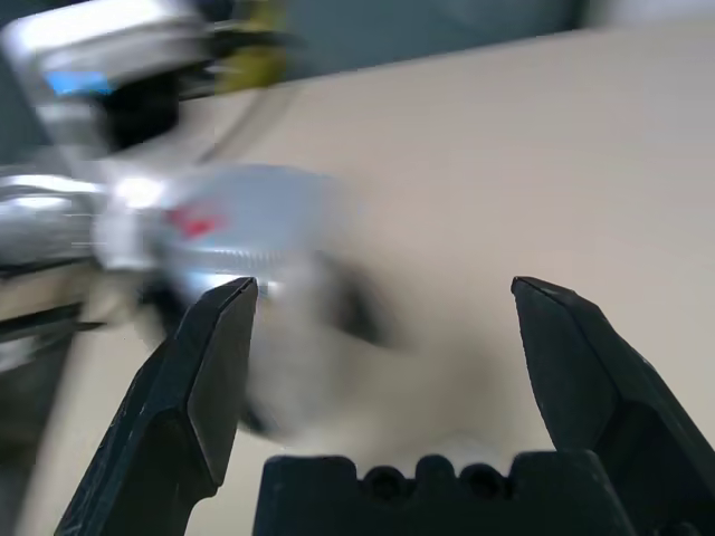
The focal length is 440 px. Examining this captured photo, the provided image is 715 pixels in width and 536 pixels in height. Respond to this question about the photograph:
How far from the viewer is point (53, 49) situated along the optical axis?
0.495 feet

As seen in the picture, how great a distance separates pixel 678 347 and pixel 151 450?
0.310 m

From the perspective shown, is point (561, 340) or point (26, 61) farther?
point (26, 61)

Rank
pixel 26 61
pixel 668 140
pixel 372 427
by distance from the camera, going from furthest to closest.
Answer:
pixel 668 140, pixel 372 427, pixel 26 61

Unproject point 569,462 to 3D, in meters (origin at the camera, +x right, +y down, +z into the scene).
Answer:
(0.031, 0.028, 0.061)

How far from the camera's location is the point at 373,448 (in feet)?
0.805

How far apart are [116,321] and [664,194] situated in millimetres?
475

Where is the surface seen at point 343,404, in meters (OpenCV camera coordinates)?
(-0.005, 0.084, 0.269)

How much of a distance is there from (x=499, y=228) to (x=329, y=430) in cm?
22.7

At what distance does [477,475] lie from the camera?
6.3 cm

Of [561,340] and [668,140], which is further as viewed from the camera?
[668,140]

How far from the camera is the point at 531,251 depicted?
0.352m

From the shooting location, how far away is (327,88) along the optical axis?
68.3cm

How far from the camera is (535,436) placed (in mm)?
240

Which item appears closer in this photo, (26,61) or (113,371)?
(26,61)

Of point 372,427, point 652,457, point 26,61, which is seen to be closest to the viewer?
point 652,457

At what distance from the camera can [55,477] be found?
250 millimetres

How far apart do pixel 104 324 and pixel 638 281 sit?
400mm

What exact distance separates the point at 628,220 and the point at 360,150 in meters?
0.285

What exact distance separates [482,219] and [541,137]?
0.171 m

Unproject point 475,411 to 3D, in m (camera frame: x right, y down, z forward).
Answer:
(0.072, 0.084, 0.255)

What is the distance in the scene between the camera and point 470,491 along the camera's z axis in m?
0.060

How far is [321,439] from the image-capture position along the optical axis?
0.830ft
